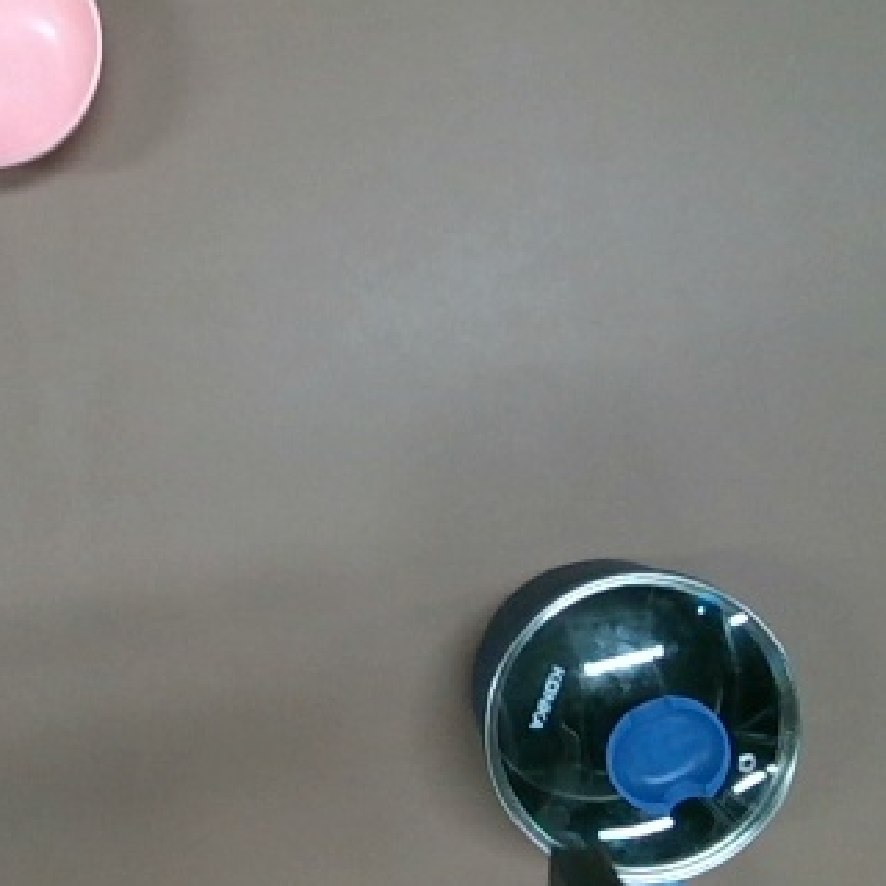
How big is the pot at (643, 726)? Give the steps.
True span ≈ 18.3 cm
Edge pixels: (480, 721), (796, 721)
Apparent span = 796 − 480 = 316 px
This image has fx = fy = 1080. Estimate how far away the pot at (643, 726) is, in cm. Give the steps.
Distance = focal length × true span ÷ apparent span = 1080 × 18.3 ÷ 316 = 62.5 cm
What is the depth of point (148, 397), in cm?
65.5
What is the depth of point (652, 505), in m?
0.656
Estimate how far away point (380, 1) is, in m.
0.641
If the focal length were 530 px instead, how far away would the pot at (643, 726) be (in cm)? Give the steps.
Distance = focal length × true span ÷ apparent span = 530 × 18.3 ÷ 316 = 30.7 cm
